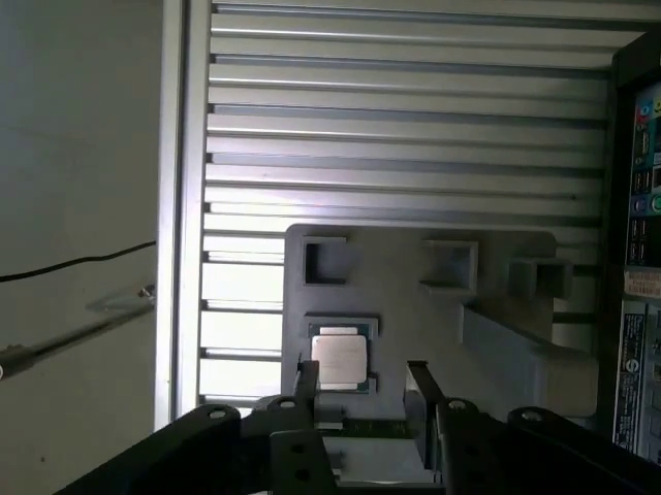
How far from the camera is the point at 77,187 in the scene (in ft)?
3.839

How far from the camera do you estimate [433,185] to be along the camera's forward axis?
329 mm

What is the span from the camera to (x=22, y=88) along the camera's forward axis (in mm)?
1159

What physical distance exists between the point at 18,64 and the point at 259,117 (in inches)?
49.37

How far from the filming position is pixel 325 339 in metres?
0.312

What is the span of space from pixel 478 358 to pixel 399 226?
0.410ft

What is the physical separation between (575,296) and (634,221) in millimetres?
72

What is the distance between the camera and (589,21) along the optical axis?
0.323 m

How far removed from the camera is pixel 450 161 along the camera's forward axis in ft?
1.077

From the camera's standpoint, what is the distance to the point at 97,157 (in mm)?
1168

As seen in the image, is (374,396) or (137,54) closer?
(374,396)

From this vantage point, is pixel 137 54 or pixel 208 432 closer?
pixel 208 432

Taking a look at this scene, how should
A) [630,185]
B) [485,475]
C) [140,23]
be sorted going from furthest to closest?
[140,23] → [630,185] → [485,475]

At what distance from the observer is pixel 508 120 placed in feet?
1.072

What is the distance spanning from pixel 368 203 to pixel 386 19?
14.8cm

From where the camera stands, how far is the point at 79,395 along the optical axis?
118.6 centimetres

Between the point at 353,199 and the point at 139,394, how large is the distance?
113.2cm

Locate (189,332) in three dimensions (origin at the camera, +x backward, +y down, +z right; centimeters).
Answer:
(-33.3, 6.6, -11.6)

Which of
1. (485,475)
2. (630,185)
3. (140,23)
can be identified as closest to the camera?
(485,475)

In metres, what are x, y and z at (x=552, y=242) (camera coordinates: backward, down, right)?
(-0.326, -0.008, 0.177)

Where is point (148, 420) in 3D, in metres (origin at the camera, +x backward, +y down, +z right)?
(-1.190, 0.494, -0.539)

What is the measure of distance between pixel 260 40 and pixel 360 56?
8.1 centimetres

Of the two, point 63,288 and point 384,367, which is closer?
point 384,367
